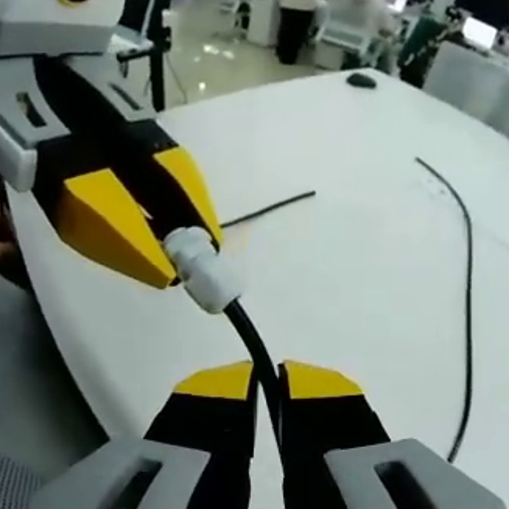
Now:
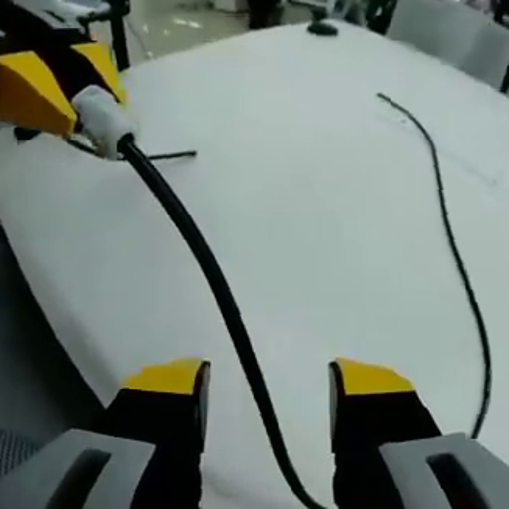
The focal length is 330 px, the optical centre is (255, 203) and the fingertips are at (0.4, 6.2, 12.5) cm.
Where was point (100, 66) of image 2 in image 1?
[189, 188]
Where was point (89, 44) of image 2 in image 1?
[171, 149]
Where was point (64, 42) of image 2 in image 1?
[146, 151]
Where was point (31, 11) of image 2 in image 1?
[96, 87]
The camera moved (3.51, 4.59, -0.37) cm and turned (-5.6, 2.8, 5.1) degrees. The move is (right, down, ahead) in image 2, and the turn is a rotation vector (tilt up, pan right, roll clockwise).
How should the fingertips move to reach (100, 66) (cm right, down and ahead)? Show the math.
Match in image 1: (189, 188)
Lens distortion: too large to triangulate
Depth ≈ 13.3 cm
Right of the camera ≈ -7.3 cm
Down from the camera ≈ -6.4 cm
Offset = (right, down, depth) - fingertips = (-7.3, -6.4, 13.3) - (0.4, 6.2, 12.5) = (-7.7, -12.6, 0.8) cm
If I closed now, would that point be between the fingertips? no
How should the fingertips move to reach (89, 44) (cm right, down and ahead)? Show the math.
Match in image 1: (171, 149)
Lens distortion: too large to triangulate
Depth ≈ 14.2 cm
Right of the camera ≈ -8.7 cm
Down from the camera ≈ -8.3 cm
Offset = (right, down, depth) - fingertips = (-8.7, -8.3, 14.2) - (0.4, 6.2, 12.5) = (-9.1, -14.5, 1.7) cm
If I closed now, would that point be between the fingertips? no
